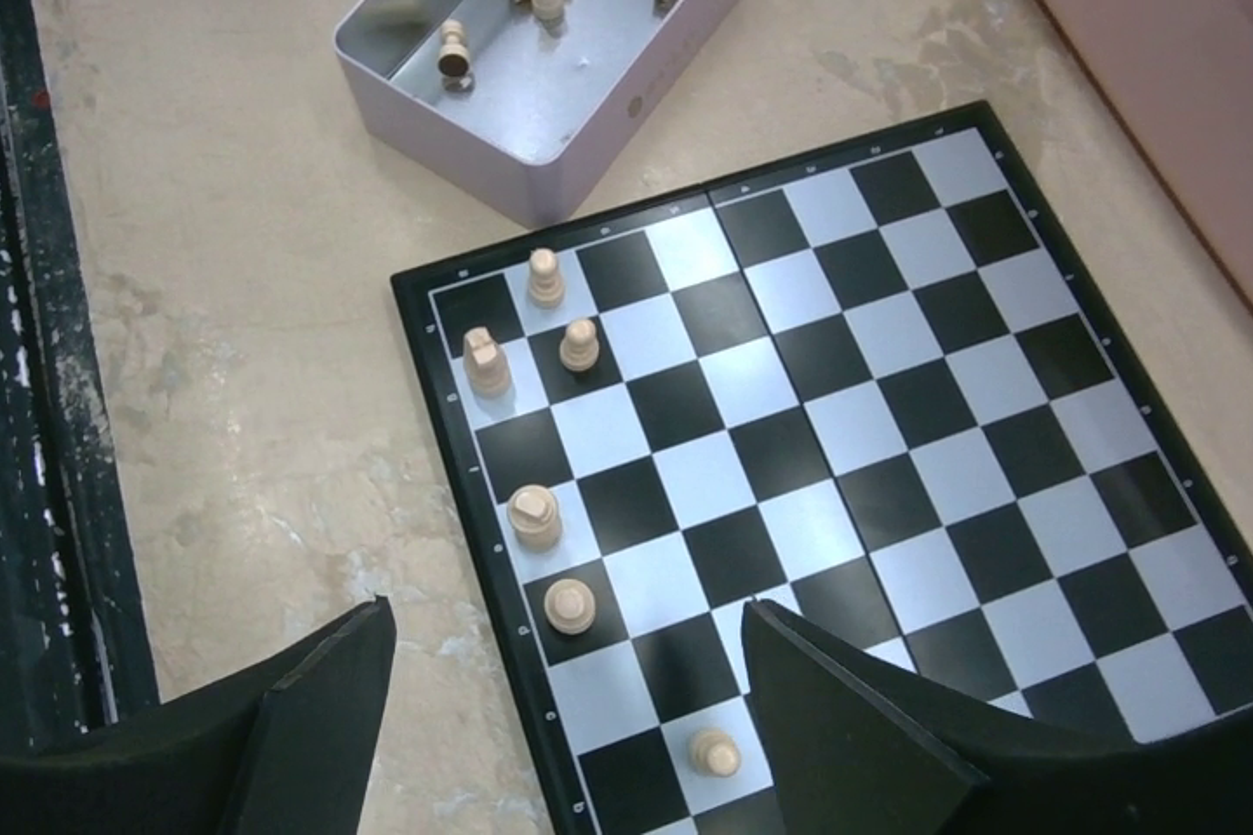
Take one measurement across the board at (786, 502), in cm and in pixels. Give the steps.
Physical size ≈ 28.2 cm
Opposite edges: (485, 591), (1156, 394)
Size in pixels = √((1156 − 485)² + (591 − 394)²) = 699 px
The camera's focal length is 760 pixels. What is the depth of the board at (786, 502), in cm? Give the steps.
Distance = focal length × physical size / size in pixels = 760 × 28.2 / 699 = 30.7 cm
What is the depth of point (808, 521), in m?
0.291
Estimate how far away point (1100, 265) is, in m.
0.338
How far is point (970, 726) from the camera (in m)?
0.076
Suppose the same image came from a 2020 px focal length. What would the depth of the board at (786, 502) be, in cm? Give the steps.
Distance = focal length × physical size / size in pixels = 2020 × 28.2 / 699 = 81.5 cm
